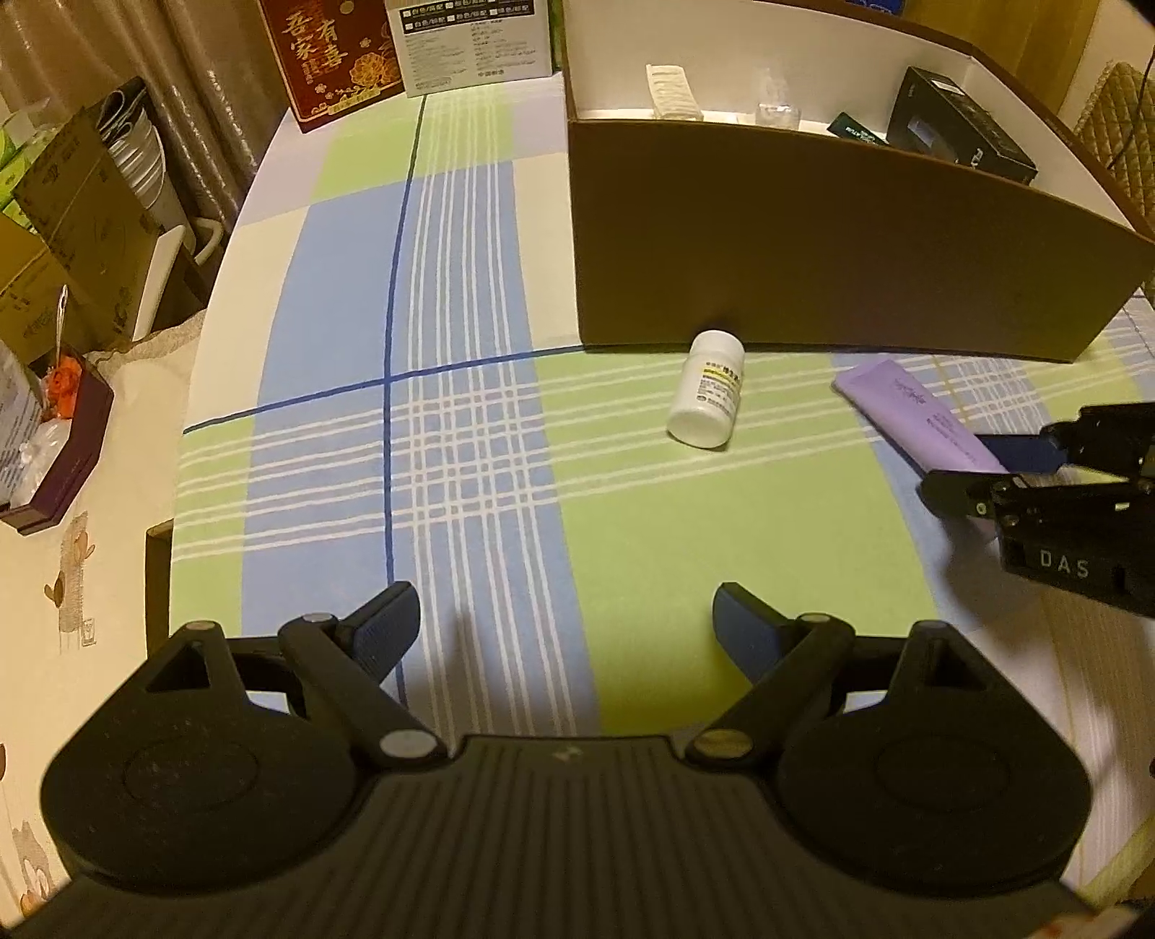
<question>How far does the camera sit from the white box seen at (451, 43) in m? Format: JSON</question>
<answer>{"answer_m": 0.35}</answer>
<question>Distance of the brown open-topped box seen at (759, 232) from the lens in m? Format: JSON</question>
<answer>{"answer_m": 0.18}</answer>
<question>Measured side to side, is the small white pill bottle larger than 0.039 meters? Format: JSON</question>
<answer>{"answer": false}</answer>
